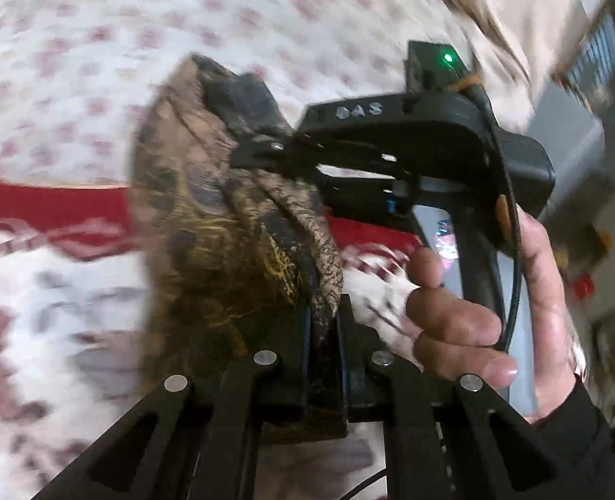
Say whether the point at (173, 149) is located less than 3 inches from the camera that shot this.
no
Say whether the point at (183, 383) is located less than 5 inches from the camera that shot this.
yes
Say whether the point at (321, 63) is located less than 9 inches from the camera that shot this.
no
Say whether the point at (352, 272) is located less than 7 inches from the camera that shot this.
no
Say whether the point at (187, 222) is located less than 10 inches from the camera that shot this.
yes
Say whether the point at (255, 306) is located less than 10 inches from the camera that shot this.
yes
